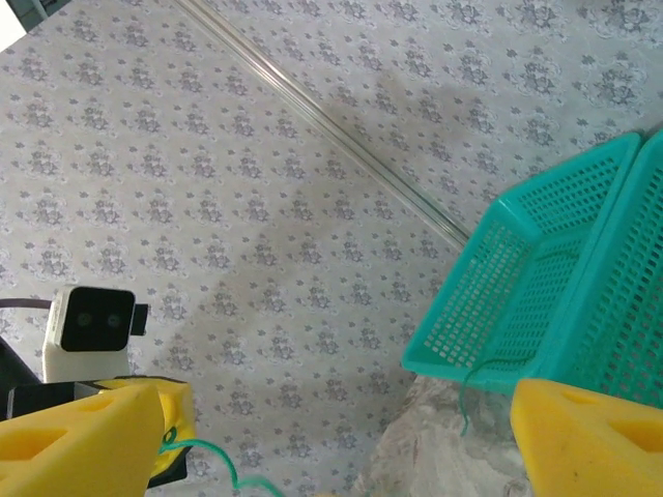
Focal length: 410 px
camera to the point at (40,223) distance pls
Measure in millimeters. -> 660 mm
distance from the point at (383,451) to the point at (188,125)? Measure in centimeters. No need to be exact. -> 68 cm
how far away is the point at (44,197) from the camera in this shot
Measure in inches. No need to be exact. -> 26 in
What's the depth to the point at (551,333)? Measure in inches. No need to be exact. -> 14 in
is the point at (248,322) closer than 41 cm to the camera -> nope
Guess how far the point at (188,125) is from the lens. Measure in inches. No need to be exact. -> 30 in
